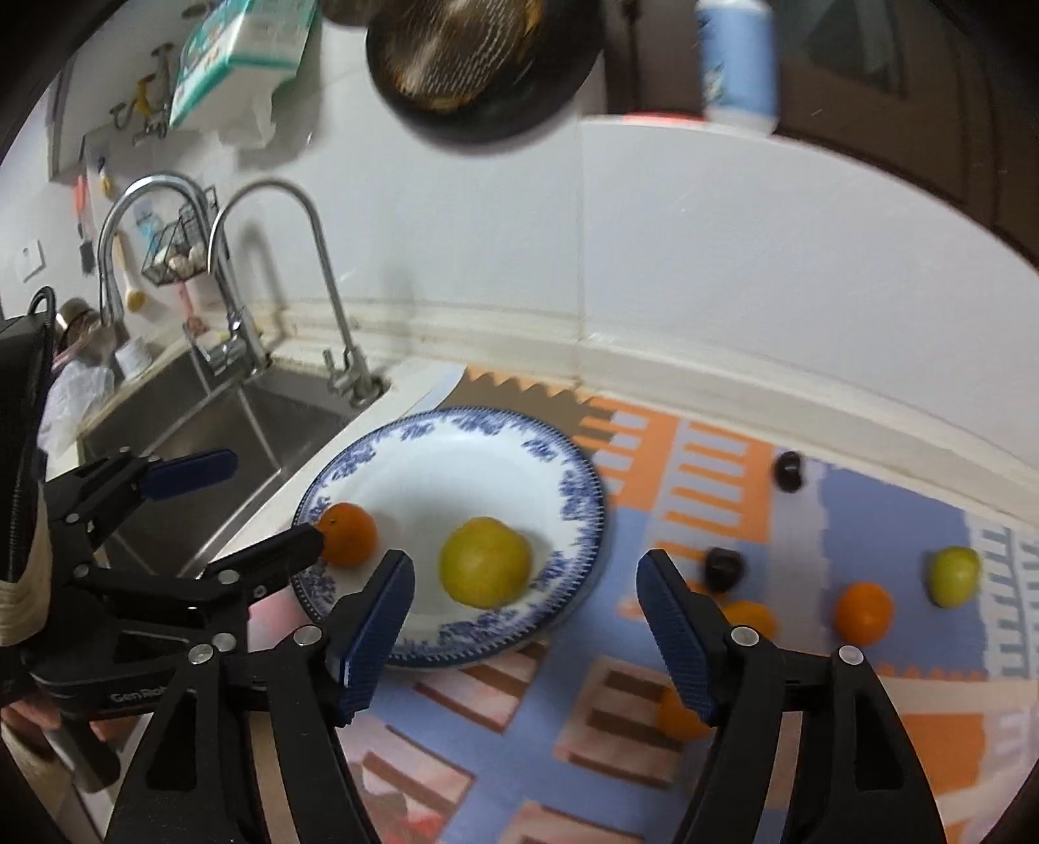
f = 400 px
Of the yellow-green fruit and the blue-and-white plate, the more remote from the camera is the blue-and-white plate.
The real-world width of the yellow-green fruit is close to 5 centimeters.
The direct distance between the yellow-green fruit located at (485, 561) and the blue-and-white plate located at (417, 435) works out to 16 centimeters.
